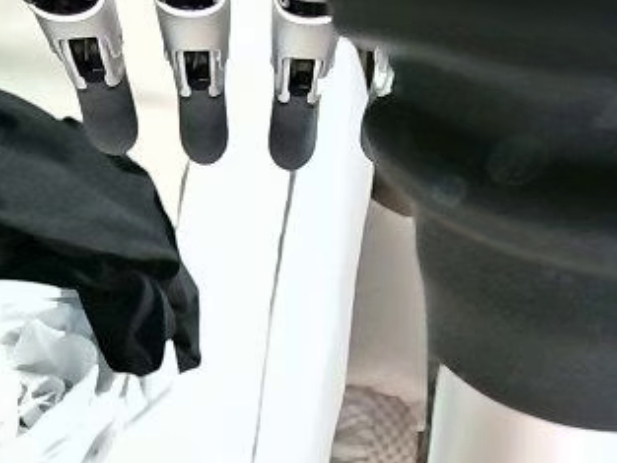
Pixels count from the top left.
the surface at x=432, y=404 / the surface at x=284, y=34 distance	4 inches.
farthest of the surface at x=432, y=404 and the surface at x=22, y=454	The surface at x=22, y=454.
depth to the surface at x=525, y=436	3 inches.
